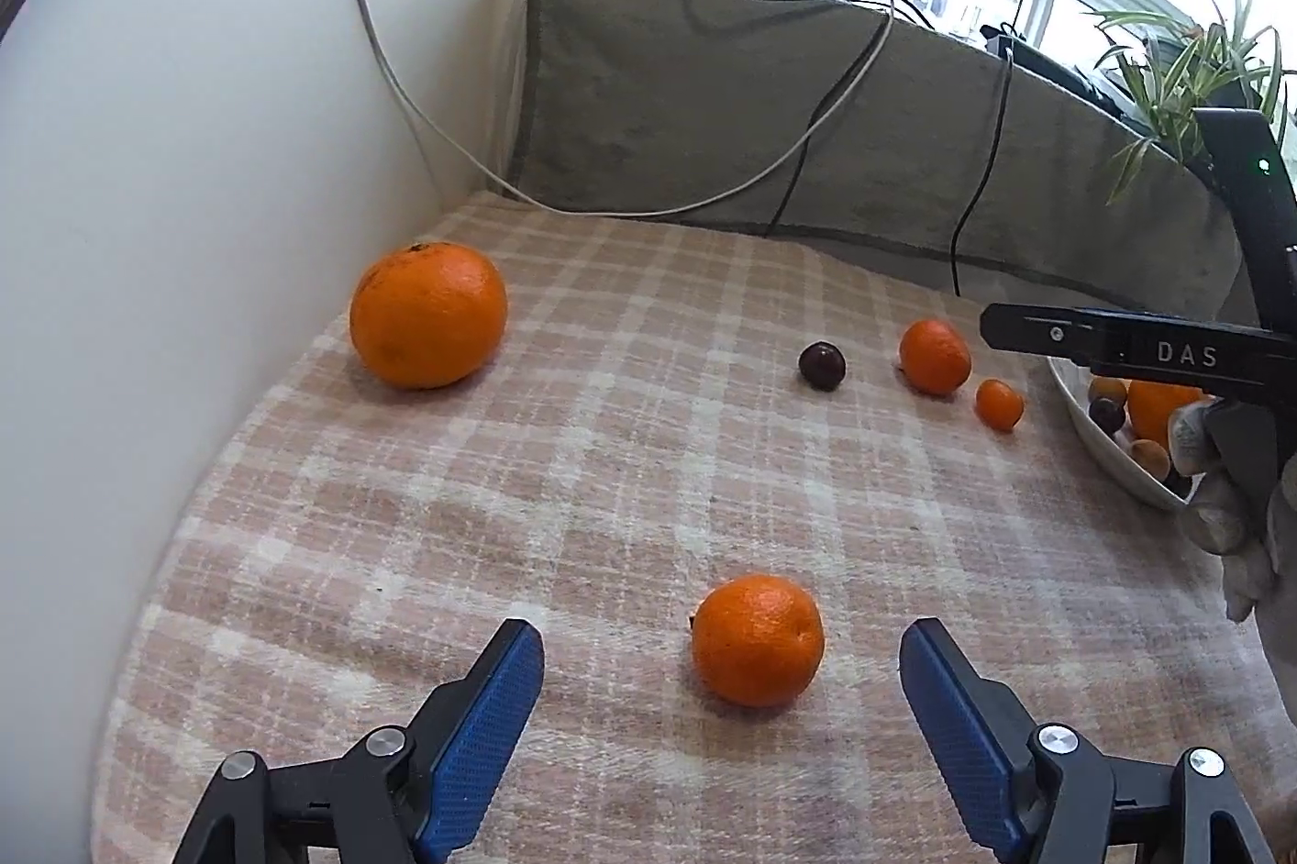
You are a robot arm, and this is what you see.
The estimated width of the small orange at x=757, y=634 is 36 millimetres.
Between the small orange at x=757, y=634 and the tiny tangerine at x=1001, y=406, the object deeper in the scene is the tiny tangerine.
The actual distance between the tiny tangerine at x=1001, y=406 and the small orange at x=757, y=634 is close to 210 millimetres.
